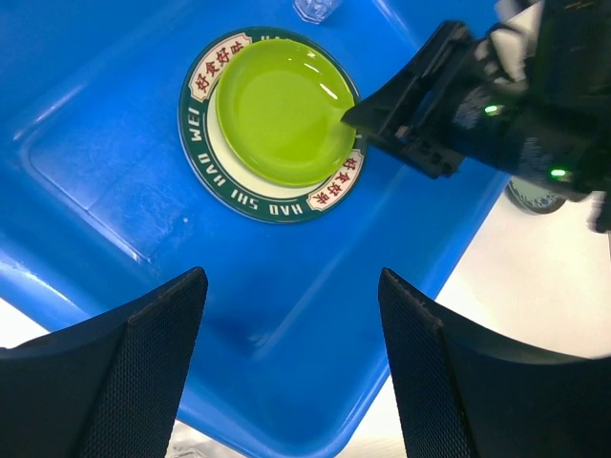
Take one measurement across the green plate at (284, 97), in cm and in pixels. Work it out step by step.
True size ~ 14.9 cm
Opposite edges: (285, 39), (285, 184)
Size in pixels = 184 - 39 = 145 px
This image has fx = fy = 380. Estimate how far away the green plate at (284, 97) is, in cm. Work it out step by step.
Distance = focal length * true size / size in pixels = 380 * 14.9 / 145 = 39.0 cm
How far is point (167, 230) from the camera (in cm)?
35.7
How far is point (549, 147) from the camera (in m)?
0.220
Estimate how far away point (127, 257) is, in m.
0.340
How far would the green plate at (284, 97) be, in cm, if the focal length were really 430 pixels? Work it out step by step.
Distance = focal length * true size / size in pixels = 430 * 14.9 / 145 = 44.2 cm
